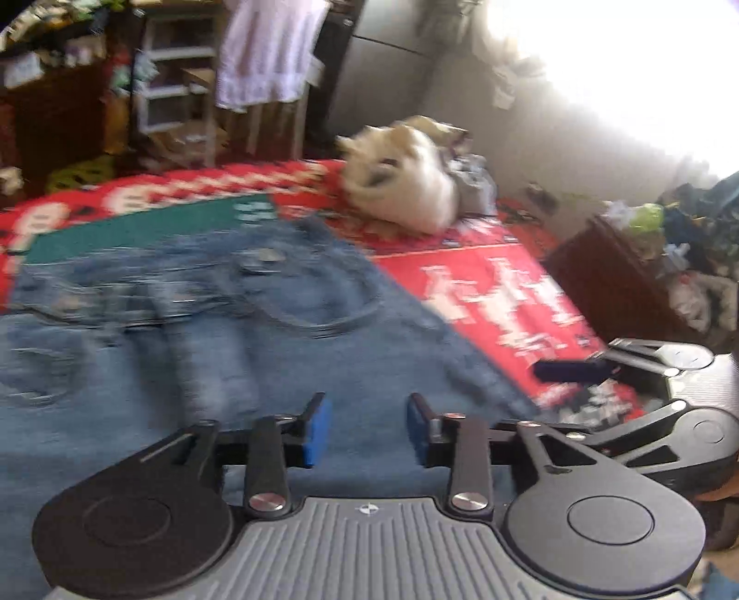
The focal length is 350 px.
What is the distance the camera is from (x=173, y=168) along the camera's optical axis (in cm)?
117.6

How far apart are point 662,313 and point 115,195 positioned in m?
1.199

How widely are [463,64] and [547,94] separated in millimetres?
496

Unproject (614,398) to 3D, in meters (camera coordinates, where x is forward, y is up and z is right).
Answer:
(0.338, -0.093, 0.302)

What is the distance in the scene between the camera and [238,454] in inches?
3.37

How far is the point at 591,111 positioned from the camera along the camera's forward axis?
0.981 metres

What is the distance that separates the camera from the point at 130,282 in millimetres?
226

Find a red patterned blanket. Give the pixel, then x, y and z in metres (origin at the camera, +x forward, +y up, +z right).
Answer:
[485,286], at (0.391, 0.042, 0.138)

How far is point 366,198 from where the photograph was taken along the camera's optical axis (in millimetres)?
383

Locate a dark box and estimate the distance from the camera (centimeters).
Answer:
(614, 277), 80.9 centimeters

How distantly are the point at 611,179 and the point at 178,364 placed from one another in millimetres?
1470

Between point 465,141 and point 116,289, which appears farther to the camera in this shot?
point 465,141

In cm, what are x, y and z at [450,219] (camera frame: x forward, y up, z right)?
(42.2, 13.3, 10.5)

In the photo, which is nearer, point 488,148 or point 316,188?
point 316,188

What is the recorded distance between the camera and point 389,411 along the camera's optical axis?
0.239 m

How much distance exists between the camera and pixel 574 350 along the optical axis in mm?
370

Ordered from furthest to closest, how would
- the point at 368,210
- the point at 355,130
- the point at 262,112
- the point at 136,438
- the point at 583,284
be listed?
the point at 355,130 > the point at 262,112 > the point at 583,284 > the point at 368,210 > the point at 136,438

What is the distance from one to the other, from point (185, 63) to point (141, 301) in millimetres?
1732

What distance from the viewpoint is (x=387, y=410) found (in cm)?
23.8
